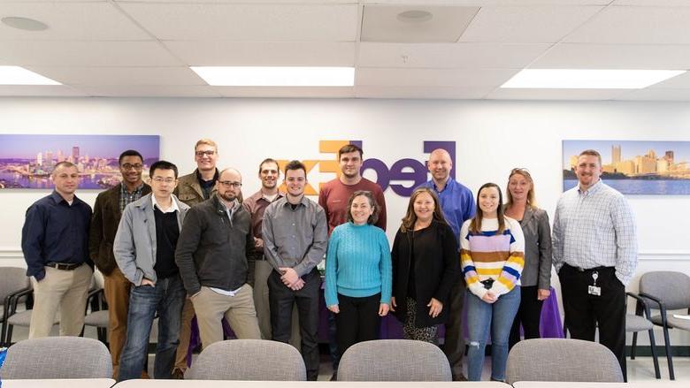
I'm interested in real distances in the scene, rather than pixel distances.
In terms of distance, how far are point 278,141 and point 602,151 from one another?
3455 mm

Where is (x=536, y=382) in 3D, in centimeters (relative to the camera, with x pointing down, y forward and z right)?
(74, 182, 75)

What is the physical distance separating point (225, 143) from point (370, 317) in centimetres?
267

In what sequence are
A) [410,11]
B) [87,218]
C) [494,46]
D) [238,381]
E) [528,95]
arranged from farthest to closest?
[528,95], [87,218], [494,46], [410,11], [238,381]

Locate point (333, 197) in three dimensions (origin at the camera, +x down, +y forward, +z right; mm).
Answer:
(29, 3781, -98)

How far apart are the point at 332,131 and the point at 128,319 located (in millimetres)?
2679

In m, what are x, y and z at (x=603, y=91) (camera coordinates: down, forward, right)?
(-0.99, 4.46, 2.49)

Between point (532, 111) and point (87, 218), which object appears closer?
point (87, 218)

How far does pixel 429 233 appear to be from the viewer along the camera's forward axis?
3.22m

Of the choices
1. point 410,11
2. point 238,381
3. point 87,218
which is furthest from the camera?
point 87,218

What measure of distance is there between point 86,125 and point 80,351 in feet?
11.7

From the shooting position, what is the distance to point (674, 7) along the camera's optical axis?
2.50m

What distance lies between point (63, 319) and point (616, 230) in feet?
14.4

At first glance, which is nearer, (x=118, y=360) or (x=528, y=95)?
(x=118, y=360)

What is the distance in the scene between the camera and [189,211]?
10.6 feet

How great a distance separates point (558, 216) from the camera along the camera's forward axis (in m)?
3.69

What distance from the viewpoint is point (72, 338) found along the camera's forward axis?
2.09m

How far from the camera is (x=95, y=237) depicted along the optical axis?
3.72 meters

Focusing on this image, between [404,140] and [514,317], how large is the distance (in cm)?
226

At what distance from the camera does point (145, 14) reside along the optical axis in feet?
8.59

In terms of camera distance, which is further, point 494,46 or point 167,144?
point 167,144

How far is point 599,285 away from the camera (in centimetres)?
334

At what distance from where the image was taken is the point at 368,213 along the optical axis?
3240 millimetres
